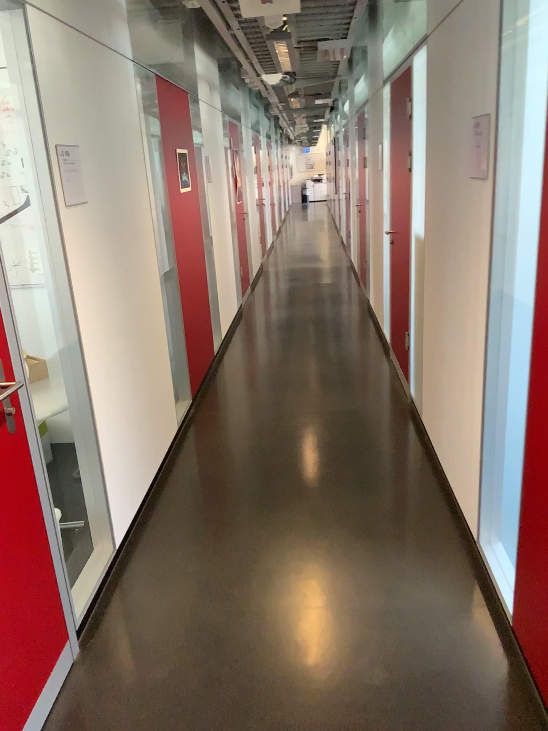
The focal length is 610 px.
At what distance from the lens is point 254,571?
8.16ft

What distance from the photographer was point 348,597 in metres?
2.31

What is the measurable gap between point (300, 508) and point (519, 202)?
1696 mm

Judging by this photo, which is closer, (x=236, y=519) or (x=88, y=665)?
(x=88, y=665)

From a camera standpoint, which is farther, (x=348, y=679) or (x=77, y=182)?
(x=77, y=182)

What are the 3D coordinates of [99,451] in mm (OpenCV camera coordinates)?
(-691, 374, 2424)

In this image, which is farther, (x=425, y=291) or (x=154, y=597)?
(x=425, y=291)

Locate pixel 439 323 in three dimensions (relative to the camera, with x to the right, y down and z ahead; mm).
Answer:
(804, -168, 2924)

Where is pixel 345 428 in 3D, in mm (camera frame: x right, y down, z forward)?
(452, 441, 3781)

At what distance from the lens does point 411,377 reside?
406cm

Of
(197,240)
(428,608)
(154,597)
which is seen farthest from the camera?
(197,240)

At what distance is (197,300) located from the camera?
464cm

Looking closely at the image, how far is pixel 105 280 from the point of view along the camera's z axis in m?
2.54

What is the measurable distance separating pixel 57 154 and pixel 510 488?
6.53 feet

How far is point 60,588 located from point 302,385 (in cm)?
277

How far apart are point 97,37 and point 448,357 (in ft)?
6.82

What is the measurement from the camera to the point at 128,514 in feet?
9.07

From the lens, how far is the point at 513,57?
1923 mm

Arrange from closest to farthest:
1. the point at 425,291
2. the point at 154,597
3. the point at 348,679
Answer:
the point at 348,679
the point at 154,597
the point at 425,291

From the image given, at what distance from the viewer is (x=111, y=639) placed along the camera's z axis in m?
2.17

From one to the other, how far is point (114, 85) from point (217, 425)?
209cm

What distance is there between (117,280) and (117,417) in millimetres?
608

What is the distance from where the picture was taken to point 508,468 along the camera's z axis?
2.22 m
